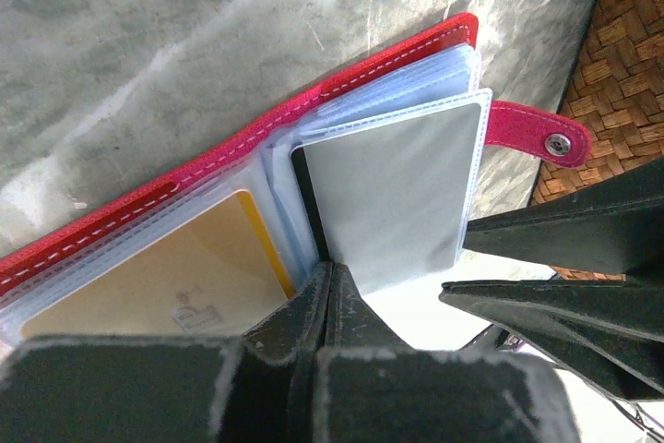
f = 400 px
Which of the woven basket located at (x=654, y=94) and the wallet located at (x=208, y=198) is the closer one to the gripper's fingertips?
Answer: the wallet
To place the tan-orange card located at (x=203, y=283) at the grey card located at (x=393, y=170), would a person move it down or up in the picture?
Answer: up
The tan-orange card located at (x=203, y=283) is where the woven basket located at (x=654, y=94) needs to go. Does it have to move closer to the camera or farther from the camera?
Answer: closer
